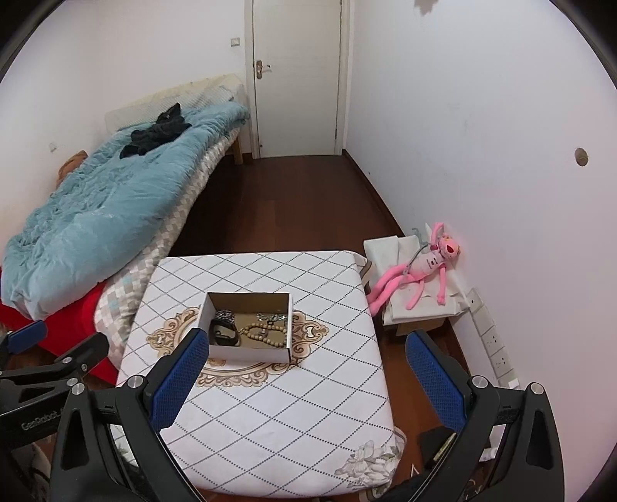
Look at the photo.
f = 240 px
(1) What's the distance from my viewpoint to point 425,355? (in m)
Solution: 0.087 metres
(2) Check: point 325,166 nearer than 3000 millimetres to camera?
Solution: yes
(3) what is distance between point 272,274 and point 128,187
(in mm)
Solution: 603 millimetres
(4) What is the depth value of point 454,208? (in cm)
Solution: 79.2 centimetres
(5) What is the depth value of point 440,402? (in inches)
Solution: 2.7 inches
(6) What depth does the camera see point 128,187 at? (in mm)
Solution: 620 millimetres
